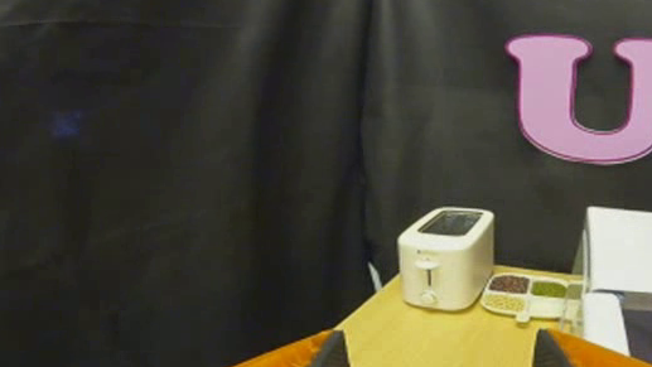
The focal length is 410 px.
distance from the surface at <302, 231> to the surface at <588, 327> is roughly 62.7 centimeters
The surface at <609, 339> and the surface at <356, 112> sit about 73.7 centimeters from each other.
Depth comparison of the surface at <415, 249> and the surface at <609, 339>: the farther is the surface at <415, 249>.
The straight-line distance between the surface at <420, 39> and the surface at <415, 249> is 49.2 centimeters.
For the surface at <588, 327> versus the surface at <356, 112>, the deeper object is the surface at <356, 112>.
